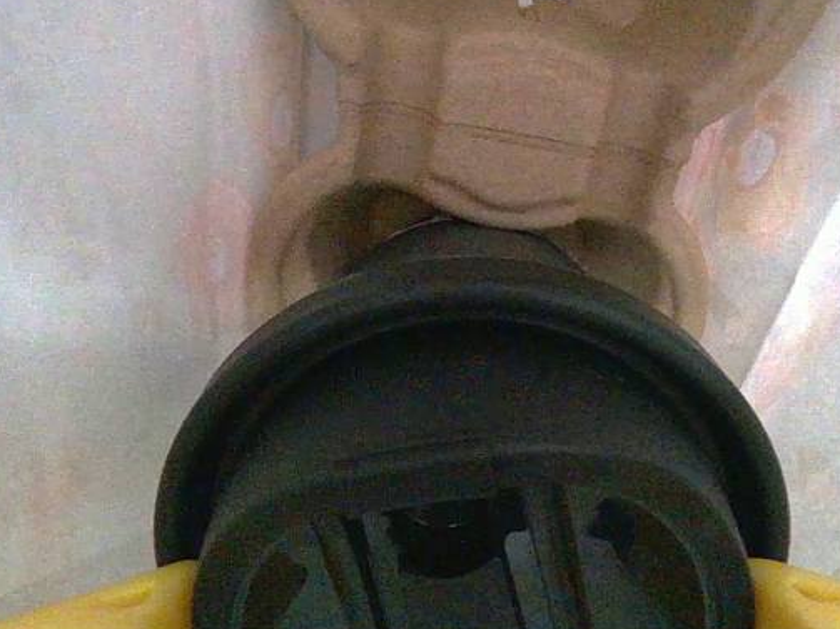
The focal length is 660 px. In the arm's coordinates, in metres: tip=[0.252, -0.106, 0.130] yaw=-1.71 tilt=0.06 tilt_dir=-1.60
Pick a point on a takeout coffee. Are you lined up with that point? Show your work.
Takeout coffee: at (470, 504)
Spot straight below the gripper: (473, 597)
Error right in the image ≈ -0.001 m
Error up in the image ≈ 0.022 m
Image right, in the arm's axes = (cos(yaw), sin(yaw)) = (cos(-1.71), sin(-1.71)) = (-0.139, -0.990)
Image up, in the arm's axes = (-sin(yaw), cos(yaw)) = (0.990, -0.139)
Move = error right × image right + error up × image up = -0.001 × (-0.139, -0.990) + 0.022 × (0.990, -0.139) = (0.022, -0.002) m
New position = tip + move = (0.252, -0.106) + (0.022, -0.002) = (0.274, -0.108) m
Length of the move = √(0.022² + (-0.002)²) = 0.022 m
Lined up (within 0.02 m)? 0.022 ≥ 0.02, so no
